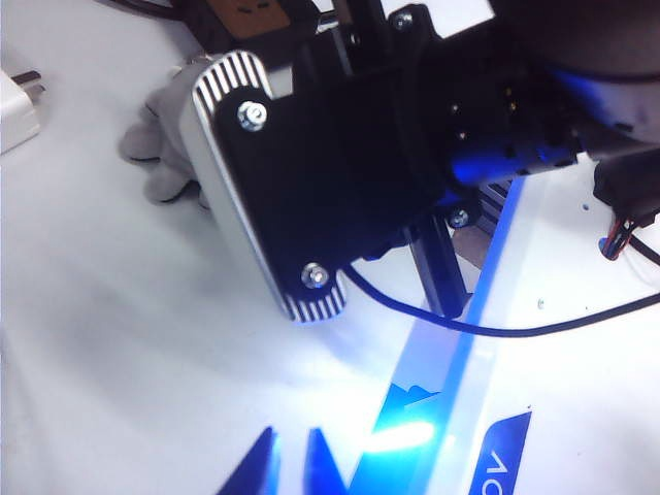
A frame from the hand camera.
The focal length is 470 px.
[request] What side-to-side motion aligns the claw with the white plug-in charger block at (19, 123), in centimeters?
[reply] Left by 14.9 cm
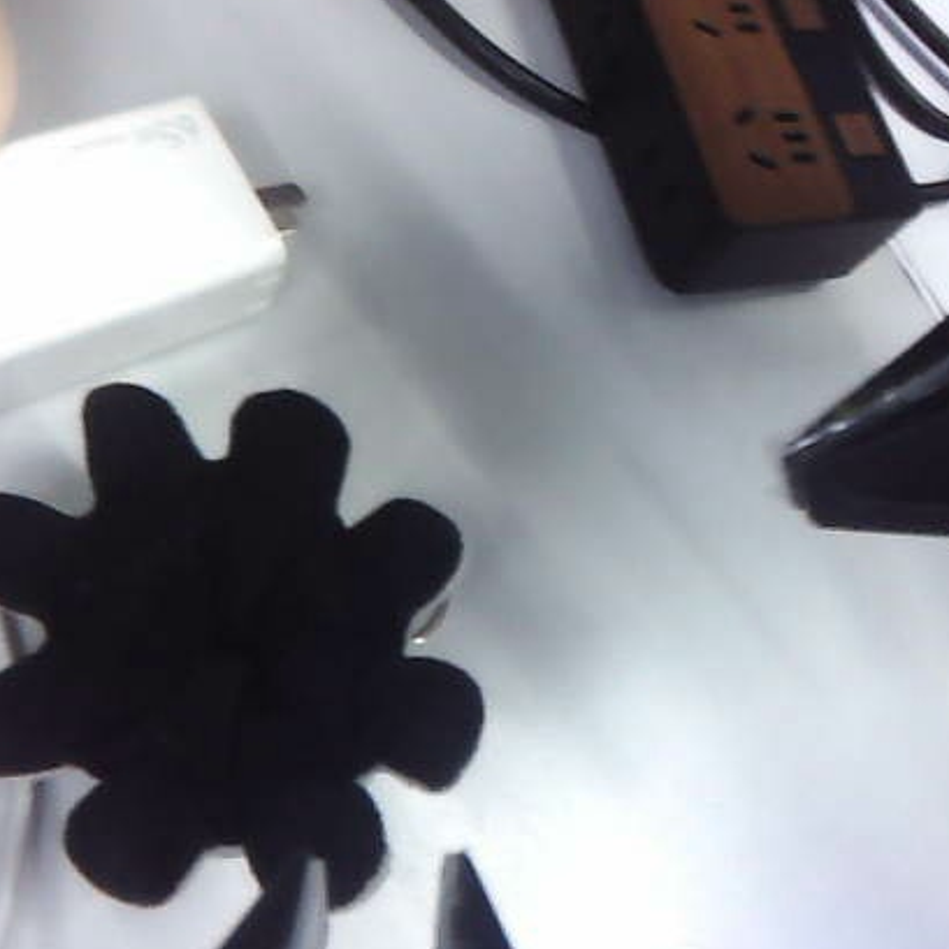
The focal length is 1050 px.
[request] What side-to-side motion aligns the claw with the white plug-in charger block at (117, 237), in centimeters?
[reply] Left by 6.4 cm
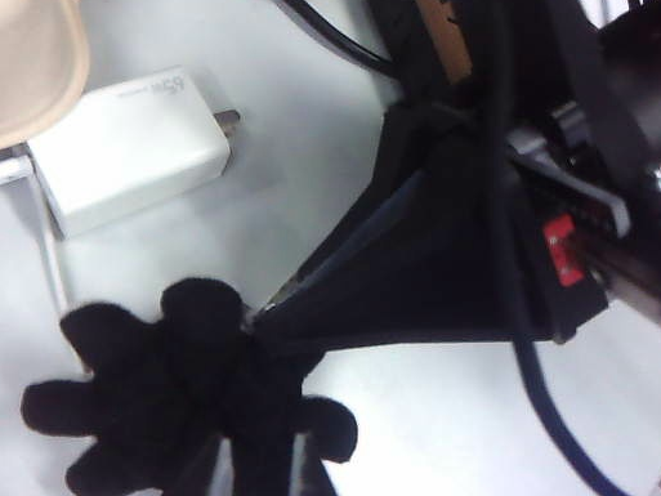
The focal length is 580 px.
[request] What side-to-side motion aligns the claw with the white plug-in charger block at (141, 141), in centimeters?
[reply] Left by 5.8 cm
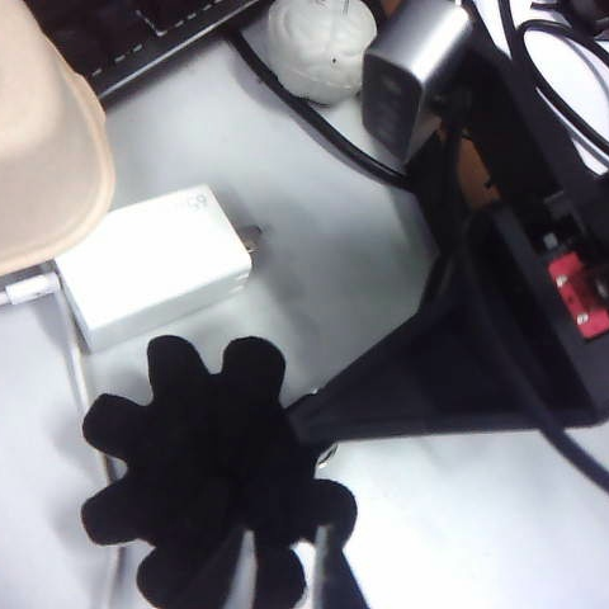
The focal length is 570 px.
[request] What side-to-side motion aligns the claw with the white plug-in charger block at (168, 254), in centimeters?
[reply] Left by 5.9 cm
